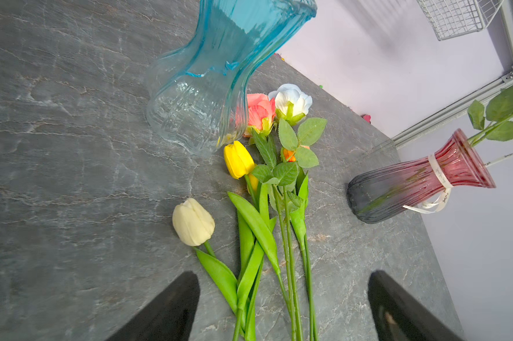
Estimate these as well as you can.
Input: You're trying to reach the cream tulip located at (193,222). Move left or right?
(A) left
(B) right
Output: A
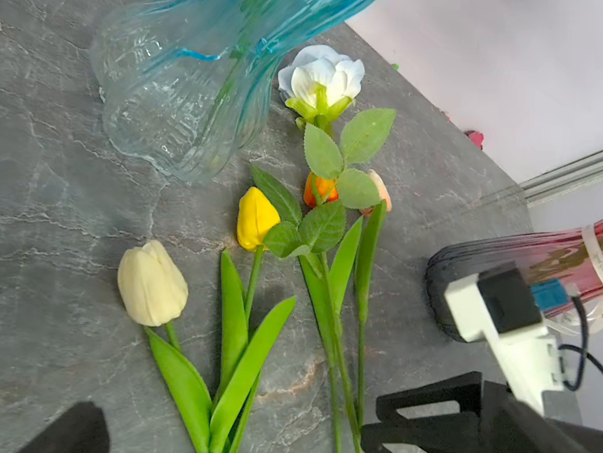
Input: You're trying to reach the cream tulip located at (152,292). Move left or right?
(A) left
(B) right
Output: A
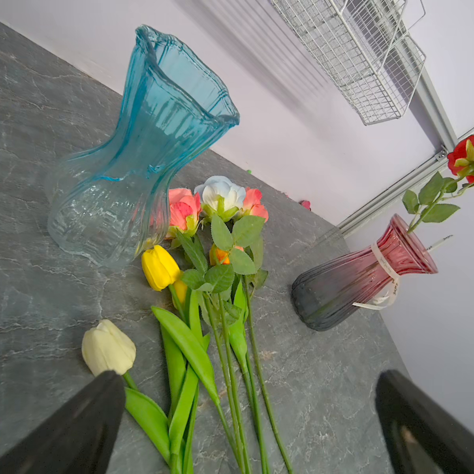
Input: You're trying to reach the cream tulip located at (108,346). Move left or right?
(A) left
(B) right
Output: A
